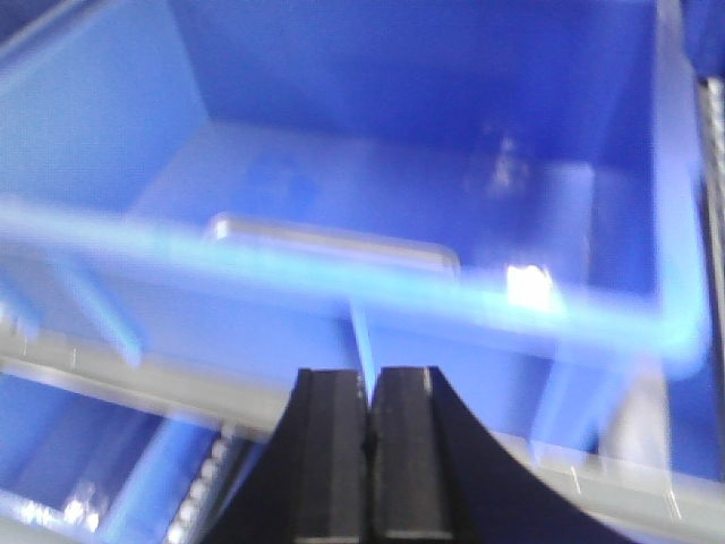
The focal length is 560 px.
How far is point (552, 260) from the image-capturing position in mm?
477

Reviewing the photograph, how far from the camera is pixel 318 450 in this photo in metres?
0.088

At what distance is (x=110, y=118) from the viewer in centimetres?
50.4

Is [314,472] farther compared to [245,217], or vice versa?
[245,217]

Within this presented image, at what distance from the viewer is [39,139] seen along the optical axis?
0.436 m

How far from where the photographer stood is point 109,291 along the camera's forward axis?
13.87 inches

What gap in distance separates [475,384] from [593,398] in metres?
0.059

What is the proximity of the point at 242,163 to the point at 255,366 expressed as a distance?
27.8 centimetres

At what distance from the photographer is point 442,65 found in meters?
0.508

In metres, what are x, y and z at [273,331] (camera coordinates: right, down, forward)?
(-0.052, 0.045, 0.325)

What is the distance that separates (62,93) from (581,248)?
1.455ft

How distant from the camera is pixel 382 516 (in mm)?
77

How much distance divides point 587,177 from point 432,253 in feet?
0.557

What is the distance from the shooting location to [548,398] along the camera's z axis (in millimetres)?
291

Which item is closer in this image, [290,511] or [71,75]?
[290,511]

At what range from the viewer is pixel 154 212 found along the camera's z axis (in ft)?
1.793

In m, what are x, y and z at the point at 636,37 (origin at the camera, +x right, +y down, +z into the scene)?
(0.202, -0.159, 0.417)

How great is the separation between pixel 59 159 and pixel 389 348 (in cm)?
33.4

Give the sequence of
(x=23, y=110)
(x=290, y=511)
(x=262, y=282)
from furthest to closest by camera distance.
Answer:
(x=23, y=110) → (x=262, y=282) → (x=290, y=511)

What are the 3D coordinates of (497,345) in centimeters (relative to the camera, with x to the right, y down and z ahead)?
(6.3, 4.3, 26.0)

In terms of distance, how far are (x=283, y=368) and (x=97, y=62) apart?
1.036 ft

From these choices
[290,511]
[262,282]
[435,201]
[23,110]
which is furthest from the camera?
[435,201]

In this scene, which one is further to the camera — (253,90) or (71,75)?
(253,90)
